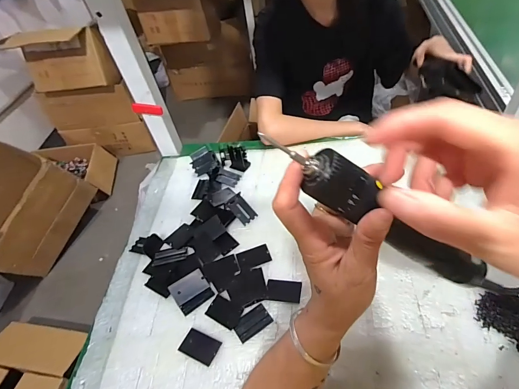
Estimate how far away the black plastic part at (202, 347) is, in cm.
46.9
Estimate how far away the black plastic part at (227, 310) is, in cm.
50.1
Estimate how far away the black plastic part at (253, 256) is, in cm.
55.3
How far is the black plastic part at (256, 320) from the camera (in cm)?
48.6
